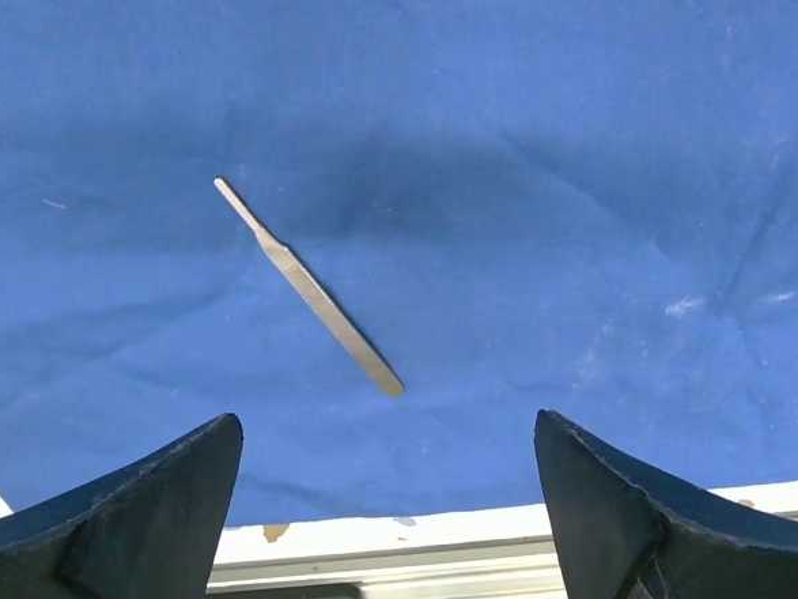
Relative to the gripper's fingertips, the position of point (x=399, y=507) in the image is lower.
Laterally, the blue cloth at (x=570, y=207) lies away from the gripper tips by 68 millimetres right.
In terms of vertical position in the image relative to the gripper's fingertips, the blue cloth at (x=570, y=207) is further up.
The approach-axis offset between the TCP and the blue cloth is 93 millimetres.
